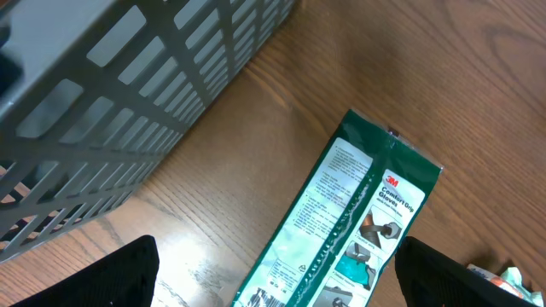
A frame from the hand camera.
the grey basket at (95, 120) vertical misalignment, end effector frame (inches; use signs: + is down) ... -1.2
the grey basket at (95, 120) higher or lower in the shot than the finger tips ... higher
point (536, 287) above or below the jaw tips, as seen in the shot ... below
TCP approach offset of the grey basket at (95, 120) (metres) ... 0.051
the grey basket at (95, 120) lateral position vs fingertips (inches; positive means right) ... -3.3
